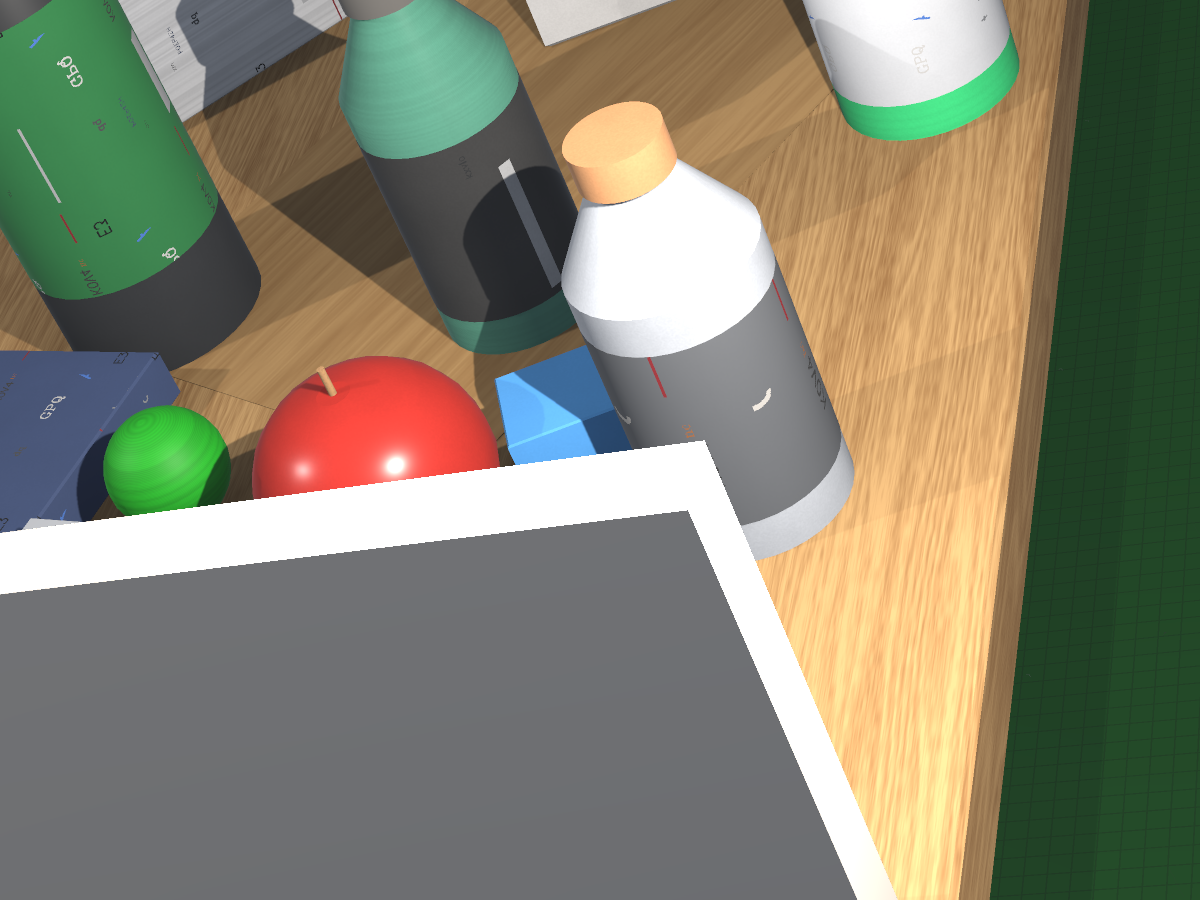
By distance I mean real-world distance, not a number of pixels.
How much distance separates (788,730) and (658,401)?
24.5cm

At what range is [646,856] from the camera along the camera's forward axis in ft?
2.072

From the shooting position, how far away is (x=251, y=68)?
119.6cm

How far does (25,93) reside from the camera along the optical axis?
97.7 cm

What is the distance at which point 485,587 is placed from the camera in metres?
0.581

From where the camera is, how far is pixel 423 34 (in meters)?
0.924

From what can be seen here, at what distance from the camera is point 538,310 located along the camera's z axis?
980 mm

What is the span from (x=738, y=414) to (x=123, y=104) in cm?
28.7

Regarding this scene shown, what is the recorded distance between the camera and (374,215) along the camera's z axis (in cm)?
108.6

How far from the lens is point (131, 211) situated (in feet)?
3.326

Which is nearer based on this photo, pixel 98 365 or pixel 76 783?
pixel 76 783

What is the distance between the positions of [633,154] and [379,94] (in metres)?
0.162

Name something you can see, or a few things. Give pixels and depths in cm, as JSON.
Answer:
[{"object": "bottle", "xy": [699, 327], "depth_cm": 81.2}]

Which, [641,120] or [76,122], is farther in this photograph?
[76,122]

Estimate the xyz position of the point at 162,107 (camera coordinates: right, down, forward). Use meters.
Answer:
(-0.156, -0.122, 1.020)

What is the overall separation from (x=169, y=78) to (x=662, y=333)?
432mm

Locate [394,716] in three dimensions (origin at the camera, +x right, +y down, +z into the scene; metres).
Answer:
(-0.044, 0.057, 0.615)

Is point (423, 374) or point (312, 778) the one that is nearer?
point (312, 778)
